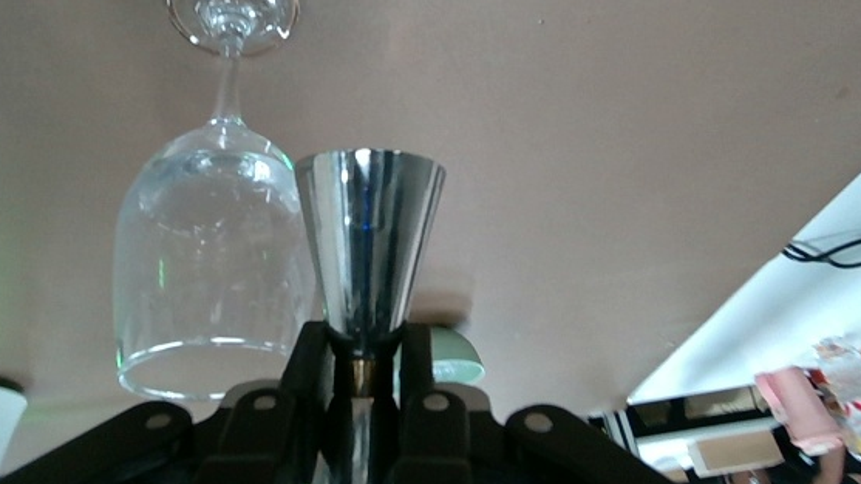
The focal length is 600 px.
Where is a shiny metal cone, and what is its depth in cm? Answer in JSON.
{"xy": [368, 198], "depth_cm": 13.5}
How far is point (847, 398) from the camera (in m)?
1.09
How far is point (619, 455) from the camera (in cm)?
10.1
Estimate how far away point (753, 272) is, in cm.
76.1
